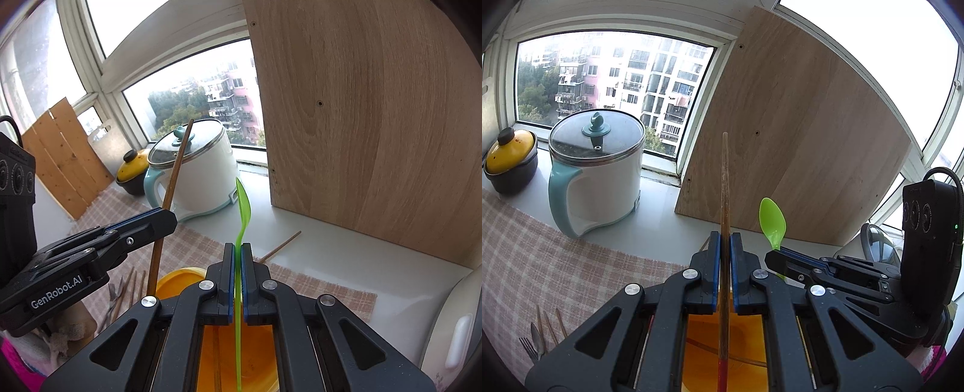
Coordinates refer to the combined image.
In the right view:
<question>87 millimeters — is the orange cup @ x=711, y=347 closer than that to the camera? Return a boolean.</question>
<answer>False</answer>
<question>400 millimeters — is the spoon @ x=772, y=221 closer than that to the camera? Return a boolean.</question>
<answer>True</answer>
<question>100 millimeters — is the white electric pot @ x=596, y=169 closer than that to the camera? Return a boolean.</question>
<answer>False</answer>
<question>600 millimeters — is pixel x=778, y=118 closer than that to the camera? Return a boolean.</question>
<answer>True</answer>
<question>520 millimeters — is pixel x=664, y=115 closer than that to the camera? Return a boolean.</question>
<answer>True</answer>
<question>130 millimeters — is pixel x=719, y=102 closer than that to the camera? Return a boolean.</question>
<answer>False</answer>
